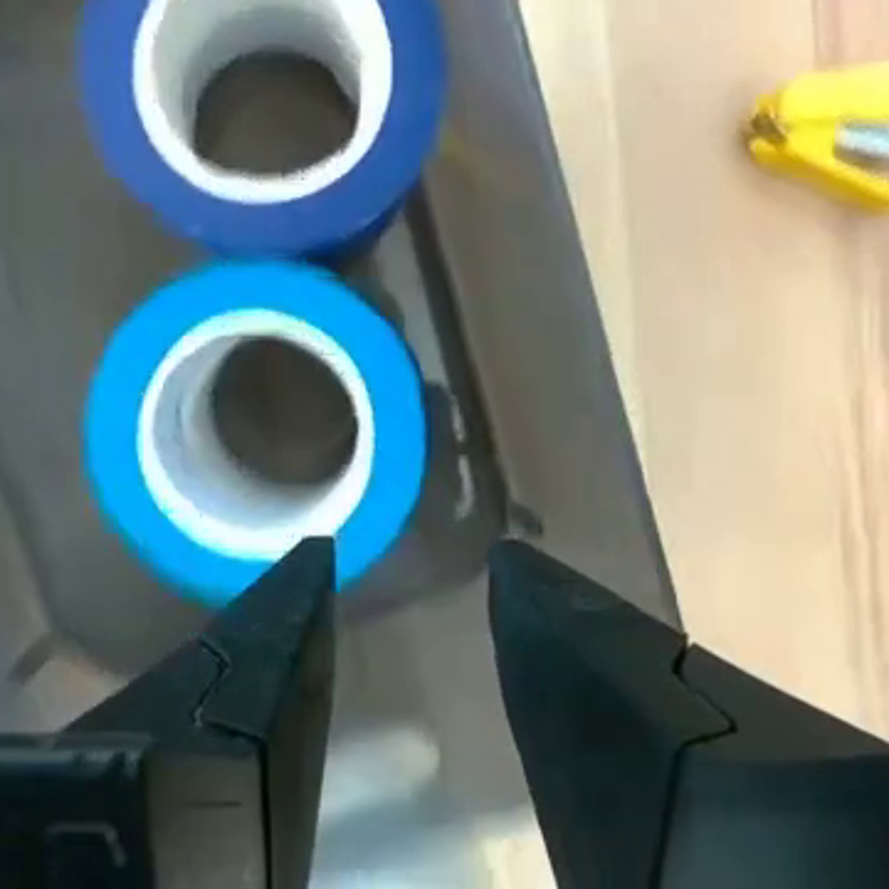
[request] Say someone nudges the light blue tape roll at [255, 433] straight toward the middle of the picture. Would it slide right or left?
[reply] Right.
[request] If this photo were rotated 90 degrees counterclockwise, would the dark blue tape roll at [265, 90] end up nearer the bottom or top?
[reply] Bottom.
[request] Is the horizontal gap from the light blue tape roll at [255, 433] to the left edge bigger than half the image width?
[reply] No.
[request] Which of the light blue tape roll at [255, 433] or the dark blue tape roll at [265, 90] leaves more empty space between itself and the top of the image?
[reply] The light blue tape roll.
